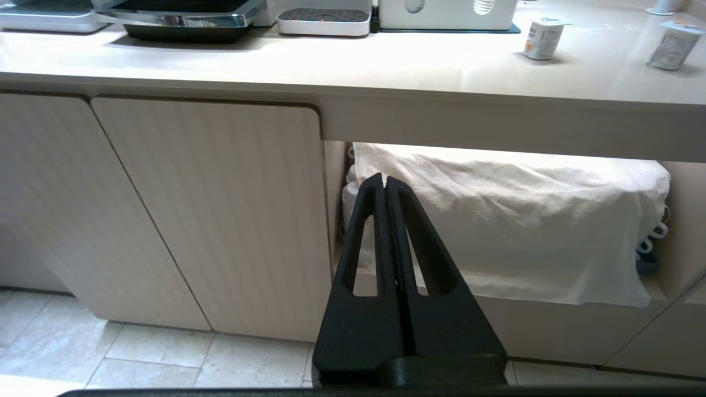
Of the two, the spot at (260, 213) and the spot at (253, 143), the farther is the spot at (260, 213).
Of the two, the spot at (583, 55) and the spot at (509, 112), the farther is the spot at (583, 55).
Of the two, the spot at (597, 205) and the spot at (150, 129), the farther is the spot at (597, 205).
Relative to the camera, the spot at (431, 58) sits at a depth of 0.644 m.
